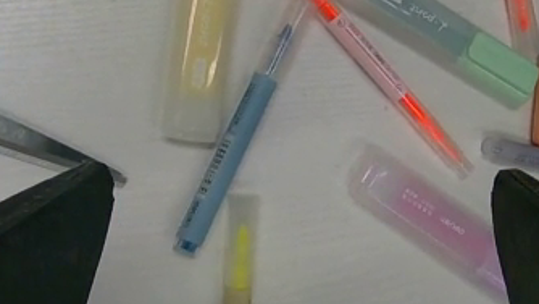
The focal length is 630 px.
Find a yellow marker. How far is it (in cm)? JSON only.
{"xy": [192, 114], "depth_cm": 25.7}
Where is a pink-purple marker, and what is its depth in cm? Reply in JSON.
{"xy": [386, 186], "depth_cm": 28.4}
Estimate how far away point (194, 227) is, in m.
0.25
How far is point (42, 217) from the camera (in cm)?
11.5
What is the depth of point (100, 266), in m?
0.25
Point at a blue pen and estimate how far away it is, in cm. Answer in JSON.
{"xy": [236, 138], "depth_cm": 26.2}
